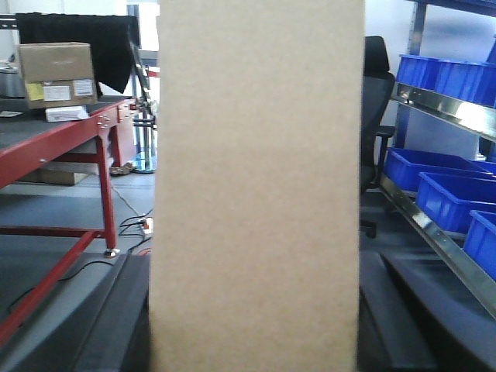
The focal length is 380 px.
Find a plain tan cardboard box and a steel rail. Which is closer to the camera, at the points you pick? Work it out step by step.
Plain tan cardboard box: pixel (259, 186), depth ≈ 8.0 cm
Steel rail: pixel (422, 225), depth ≈ 187.3 cm
Comparison: 8.0 < 187.3
Answer: plain tan cardboard box
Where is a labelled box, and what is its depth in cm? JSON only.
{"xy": [56, 74], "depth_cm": 165.8}
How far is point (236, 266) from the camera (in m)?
0.079
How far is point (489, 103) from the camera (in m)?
1.503
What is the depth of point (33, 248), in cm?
218.8
